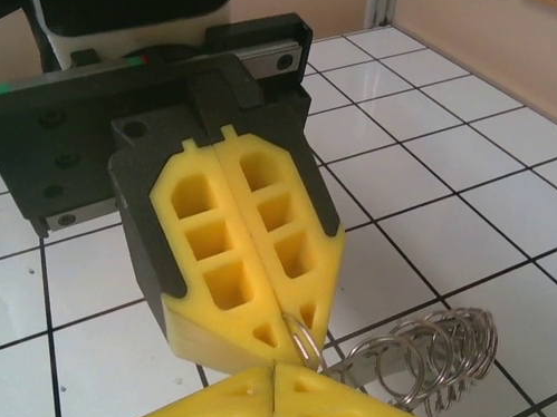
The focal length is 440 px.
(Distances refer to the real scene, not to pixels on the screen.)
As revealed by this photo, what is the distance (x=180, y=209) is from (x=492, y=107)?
576 mm

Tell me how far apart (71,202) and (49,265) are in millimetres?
289

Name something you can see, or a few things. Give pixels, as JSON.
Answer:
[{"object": "keyring", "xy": [298, 341]}]

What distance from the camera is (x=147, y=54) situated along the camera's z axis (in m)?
0.131

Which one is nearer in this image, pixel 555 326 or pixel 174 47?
pixel 174 47

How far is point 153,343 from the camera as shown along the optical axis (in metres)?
0.330

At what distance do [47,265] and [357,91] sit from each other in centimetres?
44.6

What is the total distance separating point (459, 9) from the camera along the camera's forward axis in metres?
0.699

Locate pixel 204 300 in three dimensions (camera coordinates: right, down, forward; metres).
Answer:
(-0.017, 0.022, 0.102)

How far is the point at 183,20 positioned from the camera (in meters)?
0.132

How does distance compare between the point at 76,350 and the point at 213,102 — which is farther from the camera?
the point at 76,350

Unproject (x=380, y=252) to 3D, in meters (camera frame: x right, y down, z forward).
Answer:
(0.091, 0.040, 0.400)

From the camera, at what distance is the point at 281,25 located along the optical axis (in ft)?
0.484

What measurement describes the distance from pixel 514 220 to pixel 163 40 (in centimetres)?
39.9

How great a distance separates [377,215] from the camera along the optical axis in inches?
17.17

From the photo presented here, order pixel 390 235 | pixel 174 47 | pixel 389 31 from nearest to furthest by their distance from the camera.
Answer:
pixel 174 47, pixel 390 235, pixel 389 31

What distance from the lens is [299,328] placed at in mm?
106

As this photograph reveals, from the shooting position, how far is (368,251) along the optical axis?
0.401m
